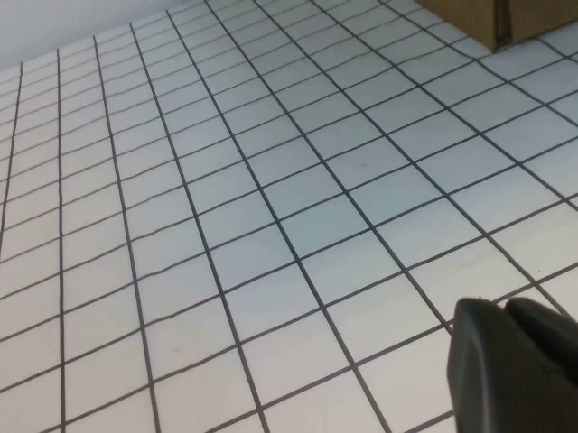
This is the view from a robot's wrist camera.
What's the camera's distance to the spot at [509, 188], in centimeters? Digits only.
30.3

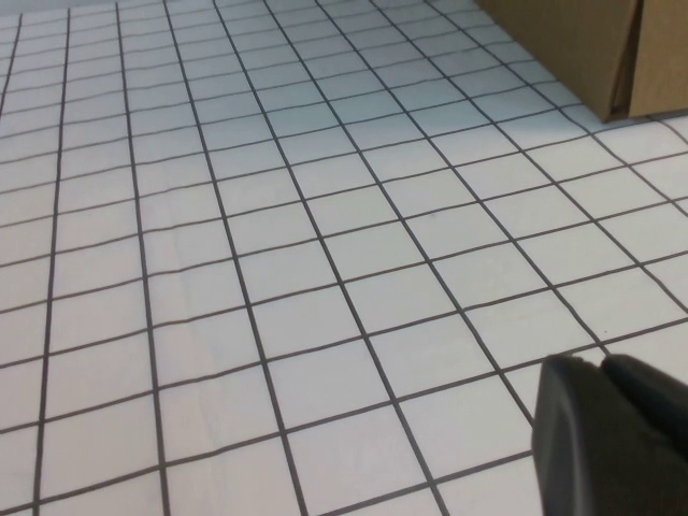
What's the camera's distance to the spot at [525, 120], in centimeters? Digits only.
42.6

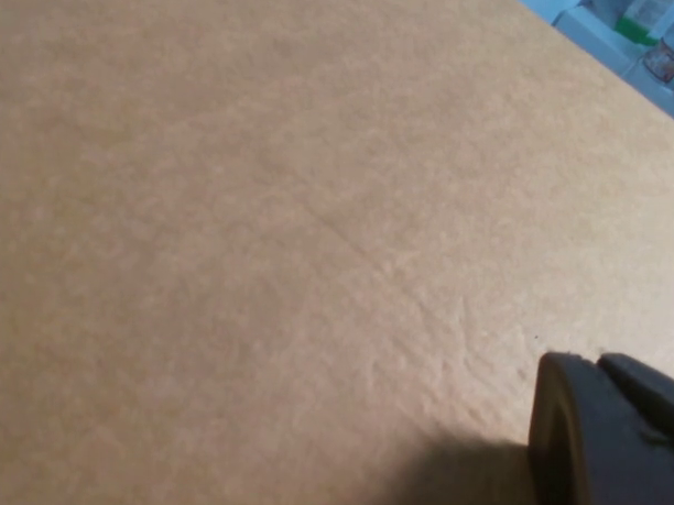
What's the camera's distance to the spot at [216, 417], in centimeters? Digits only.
10.4

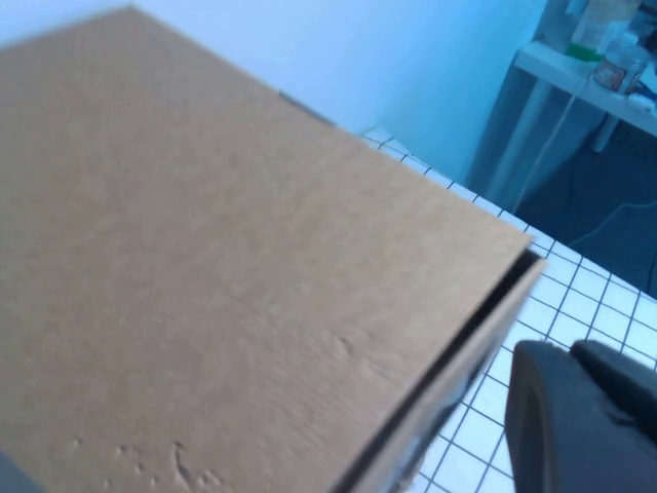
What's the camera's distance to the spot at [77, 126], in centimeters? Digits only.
39.1

